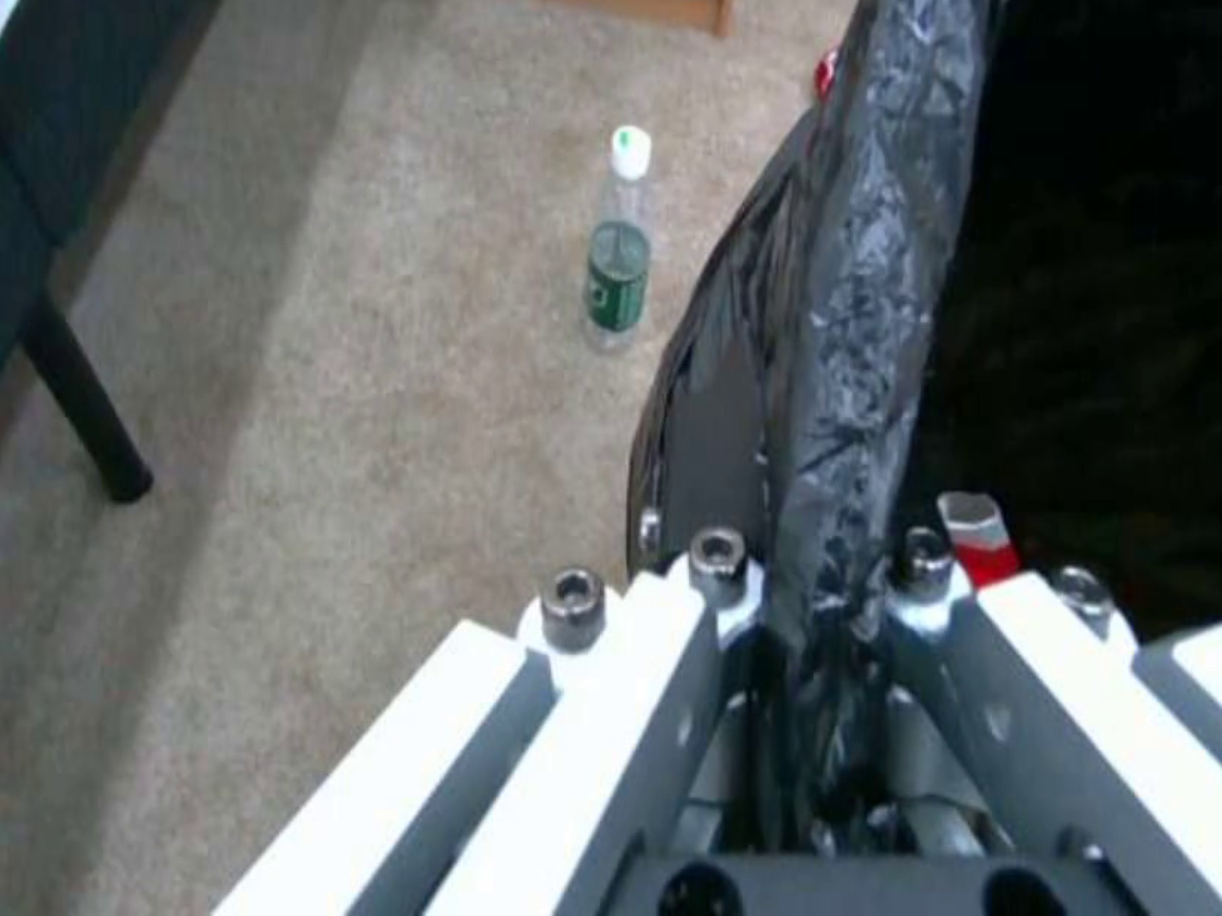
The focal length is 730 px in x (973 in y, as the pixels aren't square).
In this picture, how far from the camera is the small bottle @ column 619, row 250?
Roughly 65.0 centimetres from the viewpoint.
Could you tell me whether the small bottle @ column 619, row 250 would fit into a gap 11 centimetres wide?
yep
